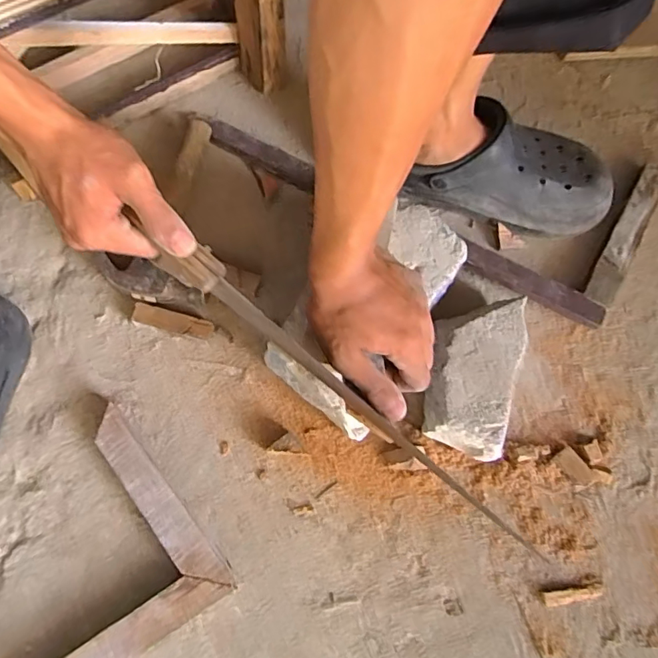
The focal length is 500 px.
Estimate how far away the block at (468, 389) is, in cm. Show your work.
Edges: (504, 300), (478, 461)
Real size ≈ 15.2 cm
Size in pixels = √((504 − 478)² + (461 − 300)²) = 163 px
Depth = focal length × real size / size in pixels = 500 × 15.2 / 163 = 46.6 cm
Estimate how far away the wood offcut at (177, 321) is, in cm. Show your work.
Edges: (133, 310), (213, 333)
Real size ≈ 8.4 cm
Size in pixels = √((213 − 133)² + (333 − 310)²) = 83 px
Depth = focal length × real size / size in pixels = 500 × 8.4 / 83 = 50.6 cm
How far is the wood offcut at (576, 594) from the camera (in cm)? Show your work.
Edges: (542, 600), (603, 590)
Real size ≈ 5.3 cm
Size in pixels = √((603 − 542)² + (600 − 590)²) = 62 px
Depth = focal length × real size / size in pixels = 500 × 5.3 / 62 = 42.7 cm
